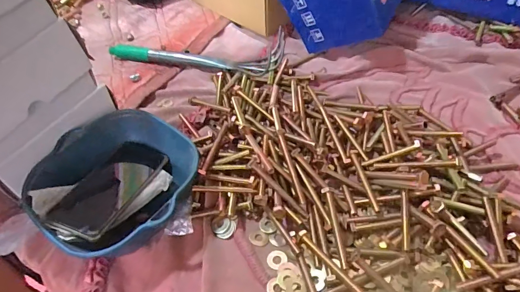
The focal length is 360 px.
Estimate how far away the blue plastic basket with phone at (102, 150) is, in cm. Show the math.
Opposite edges: (168, 123), (55, 245)
True span across the line of sight ≈ 21.7 cm
Apparent span = √((168 − 55)² + (245 − 123)²) = 166 px
Distance = focal length × true span / apparent span = 360 × 21.7 / 166 = 47.1 cm
